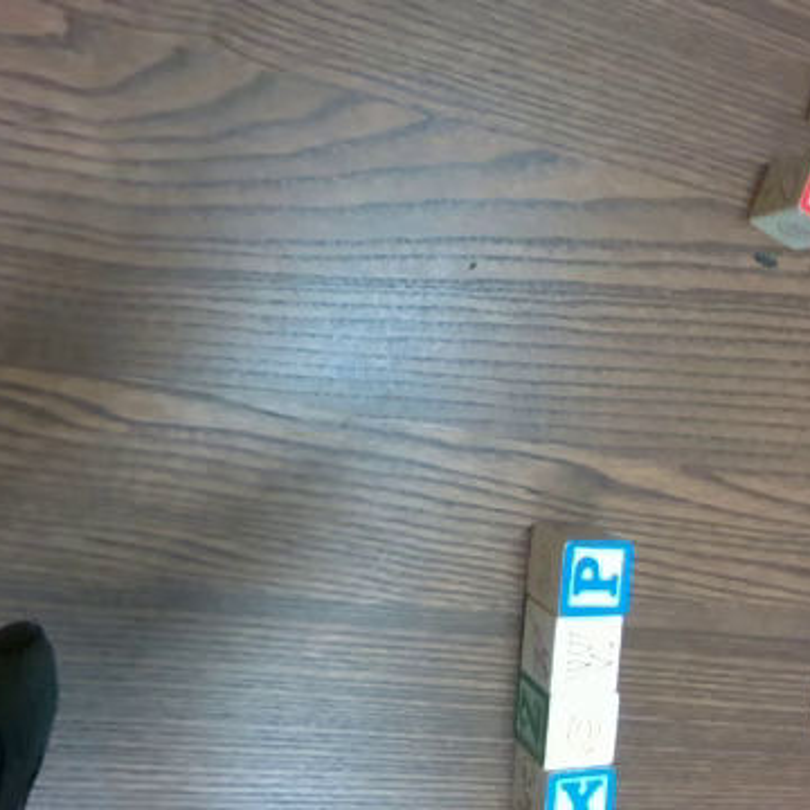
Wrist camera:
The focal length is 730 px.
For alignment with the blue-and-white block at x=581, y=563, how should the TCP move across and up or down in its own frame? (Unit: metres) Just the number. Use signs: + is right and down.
0.060, 0.104
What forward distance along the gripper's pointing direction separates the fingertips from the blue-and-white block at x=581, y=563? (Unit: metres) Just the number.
0.154
